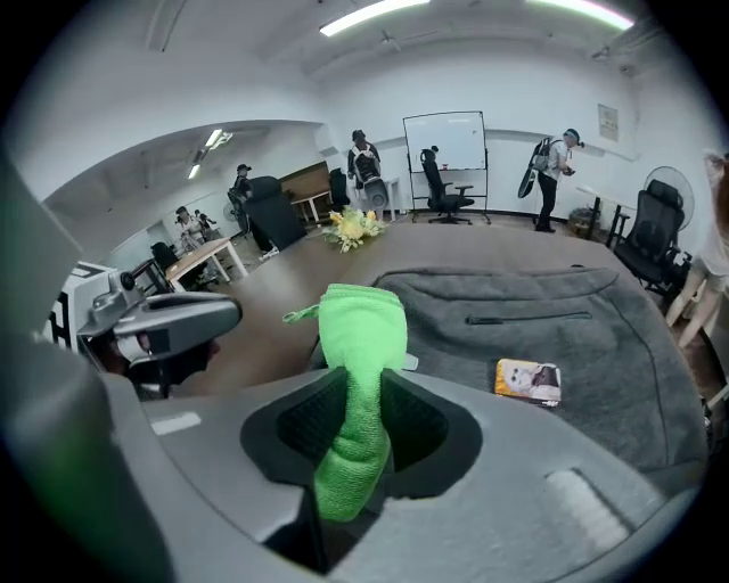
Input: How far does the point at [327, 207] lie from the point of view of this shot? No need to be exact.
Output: 12ft
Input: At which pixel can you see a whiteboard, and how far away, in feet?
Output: [445, 137], 6ft
